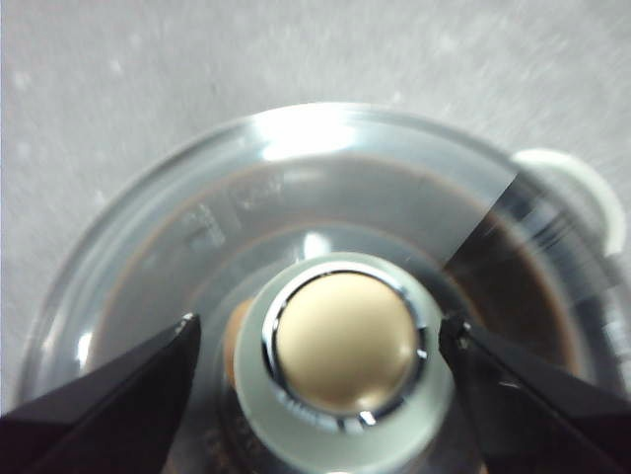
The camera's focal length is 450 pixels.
jaw alignment to the knob seen at (346,347) = Right: 0.7 cm / down: 0.1 cm
viewer distance to the knob seen at (346,347) = 12.5 cm
